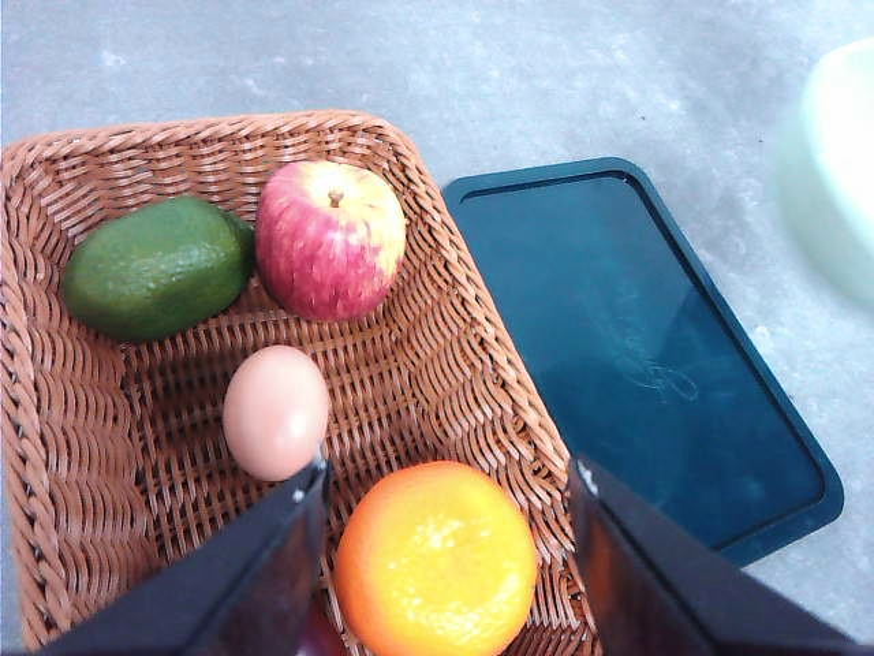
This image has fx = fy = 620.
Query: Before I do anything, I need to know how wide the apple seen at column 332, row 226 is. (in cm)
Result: About 6.8 cm.
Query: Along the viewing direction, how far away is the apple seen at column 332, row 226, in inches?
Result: About 10.7 in.
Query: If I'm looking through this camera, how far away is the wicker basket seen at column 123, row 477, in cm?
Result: About 25.5 cm.
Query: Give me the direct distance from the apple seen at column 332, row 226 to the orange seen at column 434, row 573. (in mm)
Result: About 148 mm.
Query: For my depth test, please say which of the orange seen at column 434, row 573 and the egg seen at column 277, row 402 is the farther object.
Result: The egg.
